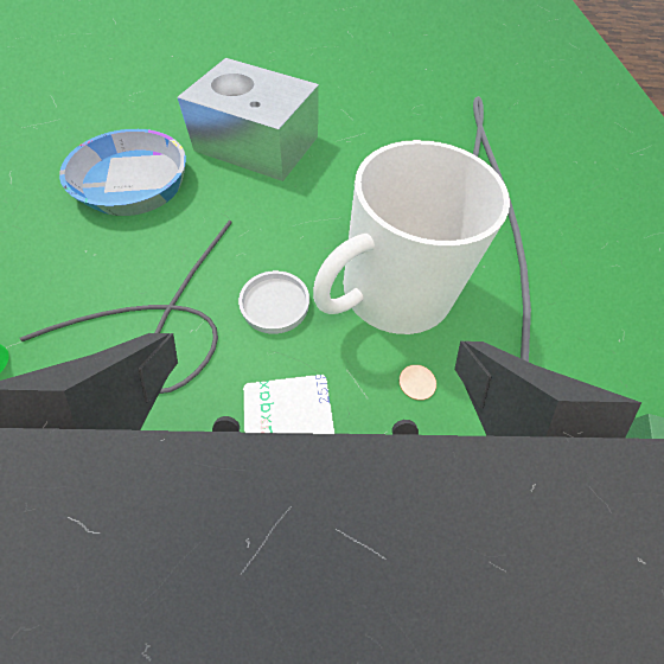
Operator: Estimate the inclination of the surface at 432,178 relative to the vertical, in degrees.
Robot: 0
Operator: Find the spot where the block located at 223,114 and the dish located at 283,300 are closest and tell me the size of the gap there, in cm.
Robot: 11
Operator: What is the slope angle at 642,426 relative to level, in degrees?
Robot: 90
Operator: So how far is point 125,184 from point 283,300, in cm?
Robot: 19
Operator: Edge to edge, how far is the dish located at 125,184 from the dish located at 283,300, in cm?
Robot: 11
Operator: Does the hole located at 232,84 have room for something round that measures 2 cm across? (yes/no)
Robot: yes
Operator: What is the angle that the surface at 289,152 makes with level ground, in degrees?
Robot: 90
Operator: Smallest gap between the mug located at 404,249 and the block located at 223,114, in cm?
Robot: 11
